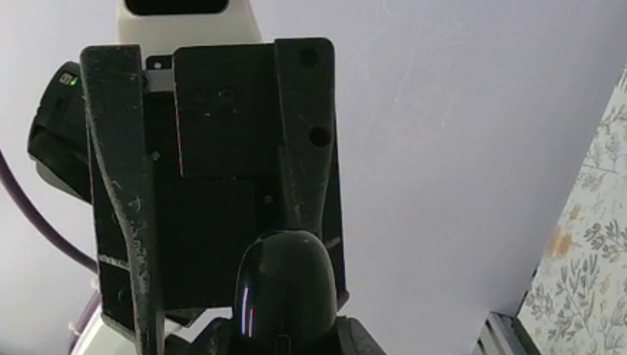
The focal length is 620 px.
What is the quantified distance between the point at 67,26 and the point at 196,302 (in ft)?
2.15

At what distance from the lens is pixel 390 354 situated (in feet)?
2.82

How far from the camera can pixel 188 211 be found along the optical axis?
23.9cm

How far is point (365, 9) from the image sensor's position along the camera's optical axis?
77.7cm

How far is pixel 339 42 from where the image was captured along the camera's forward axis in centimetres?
78.6

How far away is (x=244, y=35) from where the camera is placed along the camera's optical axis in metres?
0.26

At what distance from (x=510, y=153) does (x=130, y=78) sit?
0.65 m

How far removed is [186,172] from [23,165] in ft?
2.24

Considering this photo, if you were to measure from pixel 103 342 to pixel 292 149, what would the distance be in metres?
0.33

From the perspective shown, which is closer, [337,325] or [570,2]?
[337,325]

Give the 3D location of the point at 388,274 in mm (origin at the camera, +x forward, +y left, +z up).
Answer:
(838, -101, -132)

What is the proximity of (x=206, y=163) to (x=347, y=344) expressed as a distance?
0.14 m

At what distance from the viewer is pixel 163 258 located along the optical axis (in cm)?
23.7

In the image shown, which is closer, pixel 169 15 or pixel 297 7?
pixel 169 15

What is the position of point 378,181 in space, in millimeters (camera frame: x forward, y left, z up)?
(814, -84, -6)

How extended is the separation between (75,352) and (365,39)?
49.8 cm

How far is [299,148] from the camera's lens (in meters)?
0.22

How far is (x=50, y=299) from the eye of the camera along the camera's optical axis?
0.87 metres

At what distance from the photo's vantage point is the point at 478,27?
772 mm

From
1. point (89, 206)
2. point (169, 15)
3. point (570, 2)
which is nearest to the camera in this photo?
point (169, 15)

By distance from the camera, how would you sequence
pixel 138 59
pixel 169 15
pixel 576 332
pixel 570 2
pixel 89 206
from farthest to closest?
pixel 89 206
pixel 570 2
pixel 576 332
pixel 169 15
pixel 138 59

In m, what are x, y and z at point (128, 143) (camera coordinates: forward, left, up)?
(0.211, 0.063, 0.011)
